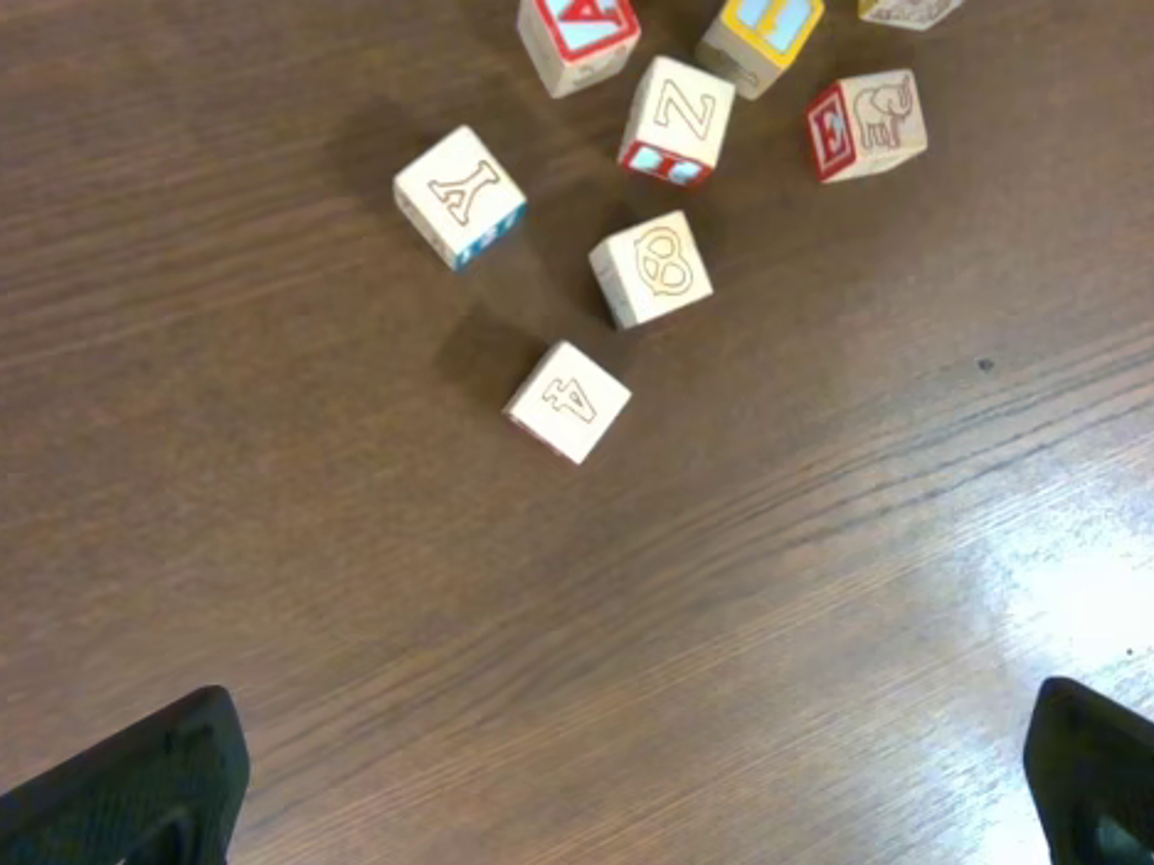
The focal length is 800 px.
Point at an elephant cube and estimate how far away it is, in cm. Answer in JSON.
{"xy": [866, 124], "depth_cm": 29.0}
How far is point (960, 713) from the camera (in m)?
0.341
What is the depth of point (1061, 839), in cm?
8.9
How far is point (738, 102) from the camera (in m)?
0.310
